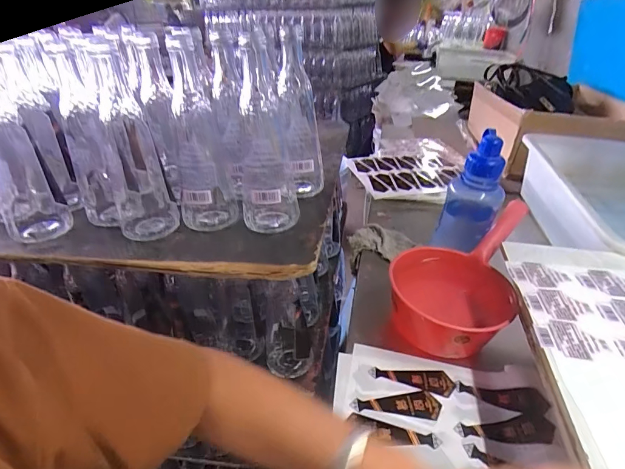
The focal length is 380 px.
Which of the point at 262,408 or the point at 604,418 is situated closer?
the point at 262,408

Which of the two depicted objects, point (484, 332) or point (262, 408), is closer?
point (262, 408)

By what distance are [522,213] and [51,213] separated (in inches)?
27.99

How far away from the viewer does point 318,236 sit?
443 mm

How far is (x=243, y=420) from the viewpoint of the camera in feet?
0.969

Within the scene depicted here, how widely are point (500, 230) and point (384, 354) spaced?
0.294 metres

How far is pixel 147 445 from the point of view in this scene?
0.264 meters

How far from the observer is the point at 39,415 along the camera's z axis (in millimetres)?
182

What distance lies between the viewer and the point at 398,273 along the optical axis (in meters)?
0.597

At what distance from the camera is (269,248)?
0.431m

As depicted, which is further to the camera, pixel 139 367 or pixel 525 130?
pixel 525 130

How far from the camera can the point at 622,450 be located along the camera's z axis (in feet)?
0.996

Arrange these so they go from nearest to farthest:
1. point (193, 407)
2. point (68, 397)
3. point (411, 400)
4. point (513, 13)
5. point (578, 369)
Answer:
point (68, 397) < point (193, 407) < point (578, 369) < point (411, 400) < point (513, 13)

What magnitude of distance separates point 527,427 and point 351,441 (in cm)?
27.3

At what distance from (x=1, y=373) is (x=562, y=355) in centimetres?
45.9

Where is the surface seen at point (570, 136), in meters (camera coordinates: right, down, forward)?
(0.708, -0.267, 1.031)

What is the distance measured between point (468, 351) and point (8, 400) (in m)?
0.491

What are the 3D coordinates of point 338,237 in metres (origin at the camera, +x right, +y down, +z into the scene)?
(0.055, 0.006, 0.801)

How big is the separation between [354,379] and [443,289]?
0.738ft

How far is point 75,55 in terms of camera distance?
0.380m

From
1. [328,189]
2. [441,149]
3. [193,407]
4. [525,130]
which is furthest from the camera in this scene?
[441,149]

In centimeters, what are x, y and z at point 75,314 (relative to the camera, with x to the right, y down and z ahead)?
(-13.5, 4.6, 21.5)

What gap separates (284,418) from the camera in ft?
0.951
